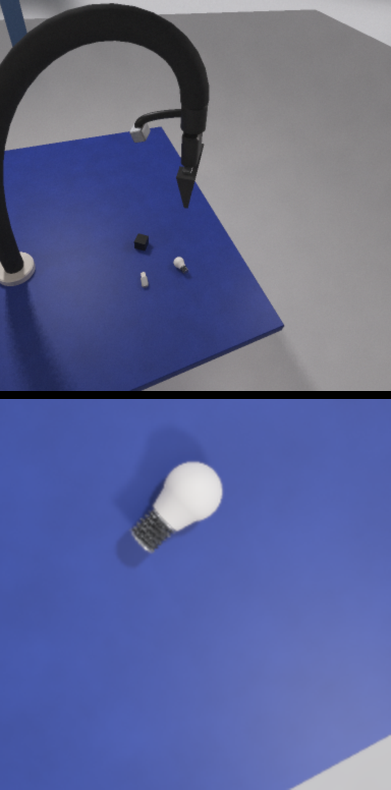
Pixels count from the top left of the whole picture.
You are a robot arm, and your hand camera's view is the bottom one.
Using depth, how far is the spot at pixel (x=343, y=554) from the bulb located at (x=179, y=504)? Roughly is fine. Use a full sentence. A string stretched from the spot at pixel (x=343, y=554) to the bulb located at (x=179, y=504) would measure 96 mm.
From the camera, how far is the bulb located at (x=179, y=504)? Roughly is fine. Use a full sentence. The camera is separated from the bulb located at (x=179, y=504) by 404 mm.
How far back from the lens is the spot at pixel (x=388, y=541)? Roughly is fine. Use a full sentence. The z-distance from the camera to the spot at pixel (x=388, y=541) is 445 mm.
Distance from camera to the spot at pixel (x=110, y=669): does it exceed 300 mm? Yes.
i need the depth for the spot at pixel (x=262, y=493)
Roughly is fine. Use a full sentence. The range from the camera to the spot at pixel (x=262, y=493) is 432 mm.
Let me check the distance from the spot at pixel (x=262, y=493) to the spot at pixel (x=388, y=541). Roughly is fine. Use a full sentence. The distance of the spot at pixel (x=262, y=493) from the spot at pixel (x=388, y=541) is about 70 mm.
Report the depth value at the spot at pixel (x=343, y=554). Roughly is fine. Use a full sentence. The range from the camera to the spot at pixel (x=343, y=554) is 445 mm.
